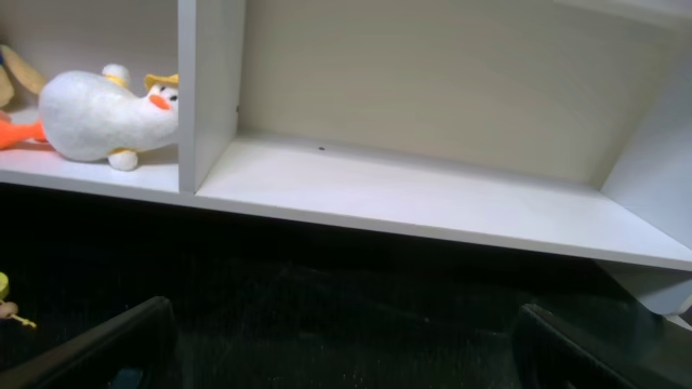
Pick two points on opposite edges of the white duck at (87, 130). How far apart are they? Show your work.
Actual size: about 7.1 cm
Opposite edges: (83, 160), (97, 75)
Size in the image = sqrt((97 - 83)^2 + (160 - 75)^2) = 86 px
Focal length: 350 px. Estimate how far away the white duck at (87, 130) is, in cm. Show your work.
Depth = focal length * actual size / size in the image = 350 * 7.1 / 86 = 28.9 cm
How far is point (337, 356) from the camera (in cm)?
28.1
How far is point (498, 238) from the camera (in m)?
0.331
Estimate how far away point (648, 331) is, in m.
0.378
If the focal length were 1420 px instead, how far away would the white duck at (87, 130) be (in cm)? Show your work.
Depth = focal length * actual size / size in the image = 1420 * 7.1 / 86 = 117.2 cm
